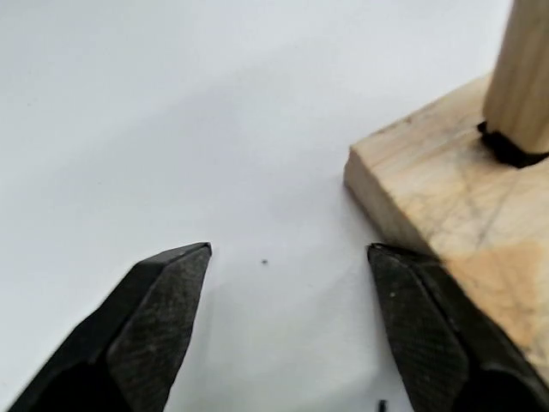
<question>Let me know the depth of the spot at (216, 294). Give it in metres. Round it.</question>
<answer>The spot at (216, 294) sits about 0.10 m away.</answer>
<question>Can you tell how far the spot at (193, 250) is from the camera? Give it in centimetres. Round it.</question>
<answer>I'd estimate 9 cm.</answer>
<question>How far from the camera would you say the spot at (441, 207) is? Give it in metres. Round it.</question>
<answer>Around 0.08 m.</answer>
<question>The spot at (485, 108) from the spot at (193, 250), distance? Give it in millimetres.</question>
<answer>They're about 99 mm apart.</answer>
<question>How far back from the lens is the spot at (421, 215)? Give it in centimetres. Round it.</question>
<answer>Close to 8 cm.</answer>
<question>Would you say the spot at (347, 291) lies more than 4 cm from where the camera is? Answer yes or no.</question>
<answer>yes</answer>
